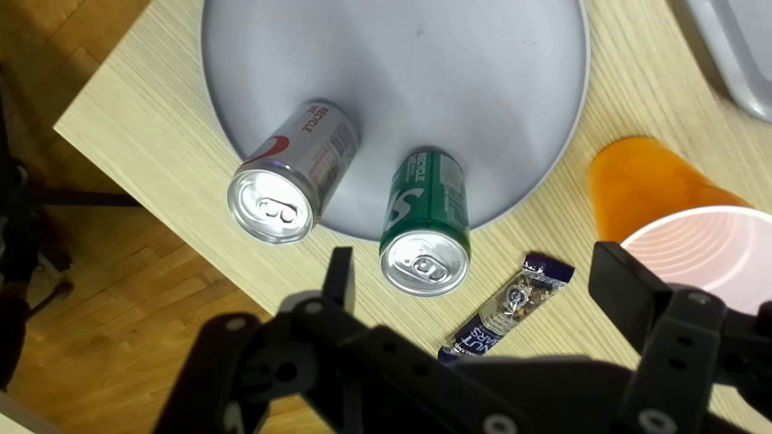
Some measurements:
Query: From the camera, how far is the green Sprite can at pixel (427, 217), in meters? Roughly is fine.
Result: 0.26 m.
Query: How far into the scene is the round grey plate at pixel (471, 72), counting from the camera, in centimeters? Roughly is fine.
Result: 30 cm.
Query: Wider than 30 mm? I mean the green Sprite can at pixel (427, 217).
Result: Yes.
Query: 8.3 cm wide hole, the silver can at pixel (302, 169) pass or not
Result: Yes.
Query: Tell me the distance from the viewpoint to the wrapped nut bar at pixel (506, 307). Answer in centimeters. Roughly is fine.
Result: 39 cm.
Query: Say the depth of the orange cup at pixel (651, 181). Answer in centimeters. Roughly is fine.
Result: 26 cm.
